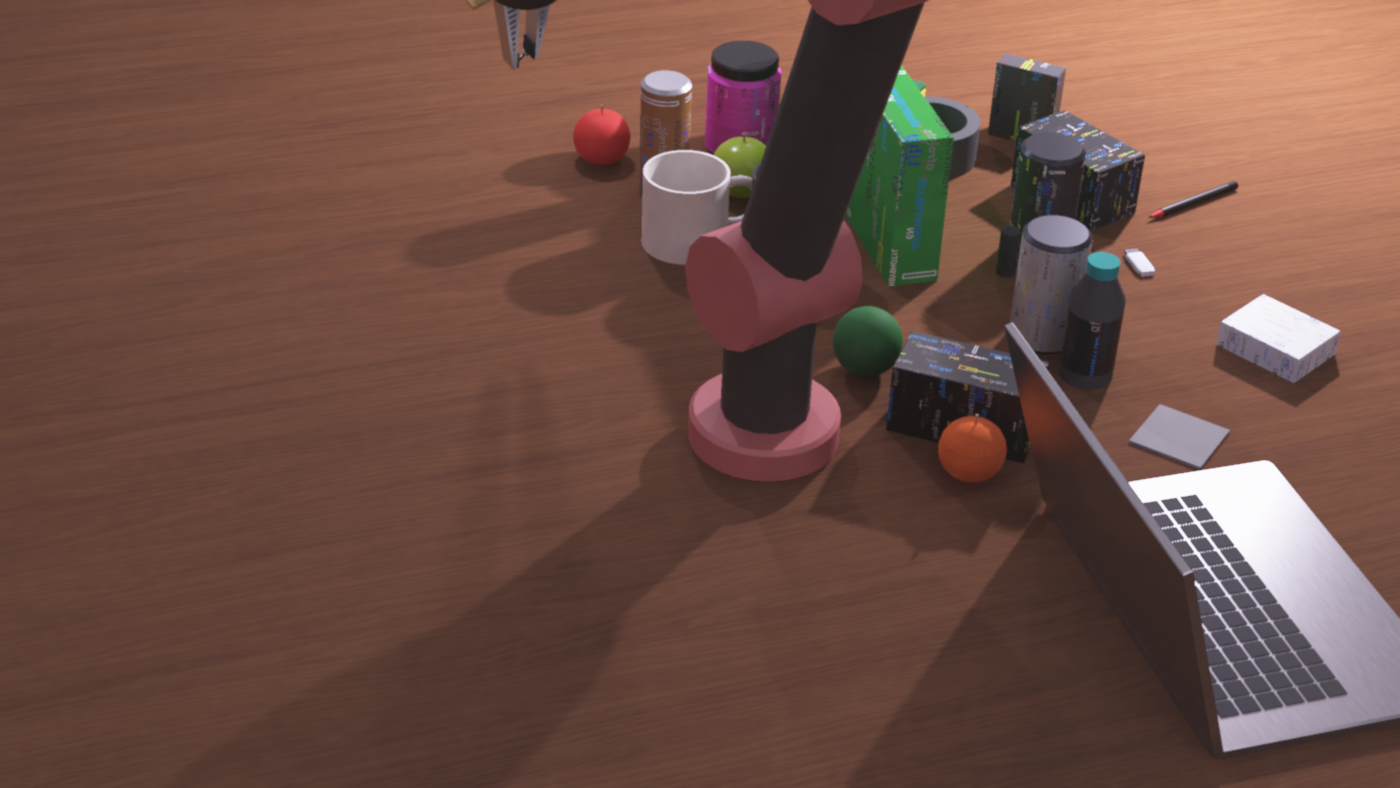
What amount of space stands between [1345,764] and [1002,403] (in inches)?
17.69

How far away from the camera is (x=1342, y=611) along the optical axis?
1.820 m

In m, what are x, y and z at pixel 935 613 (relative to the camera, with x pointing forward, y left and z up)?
(1.818, -0.195, -0.182)

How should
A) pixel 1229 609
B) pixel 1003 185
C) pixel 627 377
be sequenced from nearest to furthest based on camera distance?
pixel 1229 609, pixel 627 377, pixel 1003 185

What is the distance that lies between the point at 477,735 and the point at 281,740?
14.8cm

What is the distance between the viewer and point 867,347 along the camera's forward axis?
2.052 meters

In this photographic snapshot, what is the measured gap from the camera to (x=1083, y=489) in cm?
176.1

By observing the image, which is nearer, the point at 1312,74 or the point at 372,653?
the point at 372,653

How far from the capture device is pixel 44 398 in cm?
202.0

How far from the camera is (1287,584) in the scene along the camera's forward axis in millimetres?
1846

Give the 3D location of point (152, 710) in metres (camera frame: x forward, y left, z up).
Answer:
(1.693, 0.422, -0.244)

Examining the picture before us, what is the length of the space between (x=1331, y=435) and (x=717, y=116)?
751 mm

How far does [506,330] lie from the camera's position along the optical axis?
7.015 feet

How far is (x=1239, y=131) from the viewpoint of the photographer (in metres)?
2.525

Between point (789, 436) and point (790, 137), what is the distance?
1.041ft

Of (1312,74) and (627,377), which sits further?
(1312,74)

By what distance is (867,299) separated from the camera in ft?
7.238
